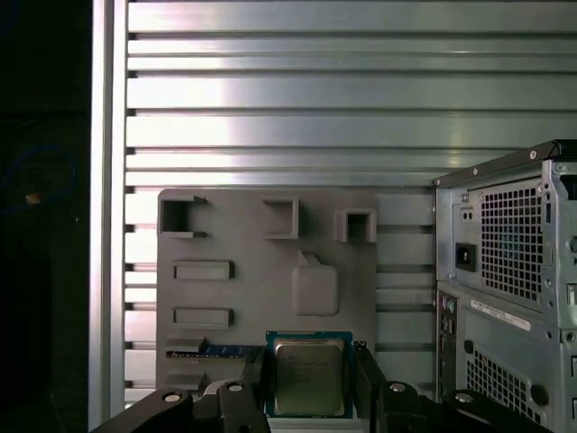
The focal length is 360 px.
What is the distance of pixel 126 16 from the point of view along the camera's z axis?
36.7cm

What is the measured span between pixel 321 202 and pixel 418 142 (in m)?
0.12

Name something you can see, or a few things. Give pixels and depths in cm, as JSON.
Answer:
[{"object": "cpu", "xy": [310, 379], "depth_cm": 14.7}]

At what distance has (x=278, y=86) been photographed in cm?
36.5

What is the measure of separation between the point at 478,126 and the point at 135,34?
0.37 meters

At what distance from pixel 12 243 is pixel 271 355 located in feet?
4.68

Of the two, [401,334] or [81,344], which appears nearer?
[401,334]

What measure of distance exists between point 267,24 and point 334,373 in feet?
1.13

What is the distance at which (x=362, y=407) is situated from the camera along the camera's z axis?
0.12 meters

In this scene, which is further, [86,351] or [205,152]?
[86,351]

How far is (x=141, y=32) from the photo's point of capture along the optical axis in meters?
0.37

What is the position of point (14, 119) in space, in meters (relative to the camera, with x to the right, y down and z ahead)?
(-0.954, -0.352, 1.227)

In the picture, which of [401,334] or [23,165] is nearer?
[401,334]

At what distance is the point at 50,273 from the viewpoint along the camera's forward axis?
3.979ft

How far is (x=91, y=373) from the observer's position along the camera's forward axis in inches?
14.29

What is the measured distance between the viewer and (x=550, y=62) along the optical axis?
362mm

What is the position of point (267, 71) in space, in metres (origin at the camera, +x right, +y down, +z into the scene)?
(-0.022, -0.153, 0.365)

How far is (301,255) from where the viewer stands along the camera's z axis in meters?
0.33
